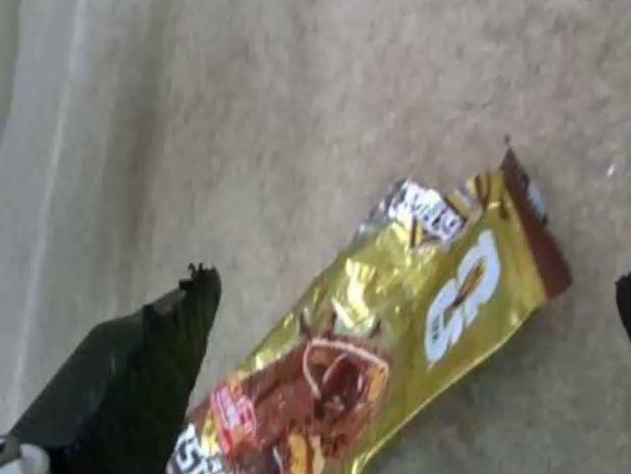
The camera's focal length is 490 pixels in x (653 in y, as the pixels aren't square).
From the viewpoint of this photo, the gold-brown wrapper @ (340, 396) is 183 millimetres away.
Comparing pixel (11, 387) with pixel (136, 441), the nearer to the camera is pixel (136, 441).
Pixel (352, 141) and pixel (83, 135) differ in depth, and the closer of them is pixel (352, 141).
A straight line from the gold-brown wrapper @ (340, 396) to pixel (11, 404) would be 349 millimetres long.
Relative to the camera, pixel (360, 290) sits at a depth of 185 millimetres.
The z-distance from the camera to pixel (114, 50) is 420 millimetres.
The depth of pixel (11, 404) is 419 millimetres.
